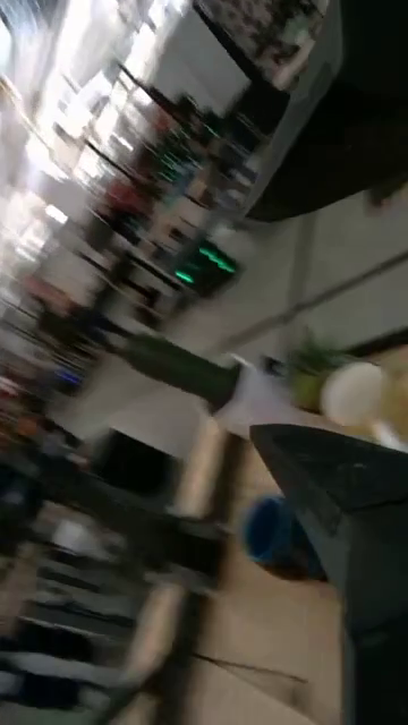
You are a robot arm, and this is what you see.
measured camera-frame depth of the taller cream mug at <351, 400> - 0.45 m
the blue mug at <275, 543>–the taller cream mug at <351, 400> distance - 0.21 m
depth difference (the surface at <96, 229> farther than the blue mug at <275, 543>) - 3.24 m
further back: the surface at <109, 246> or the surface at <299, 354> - the surface at <109, 246>
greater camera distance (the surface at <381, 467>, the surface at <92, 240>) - the surface at <92, 240>
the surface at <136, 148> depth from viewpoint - 3.24 m
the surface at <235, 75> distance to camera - 2.79 m
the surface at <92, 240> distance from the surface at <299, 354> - 3.67 m
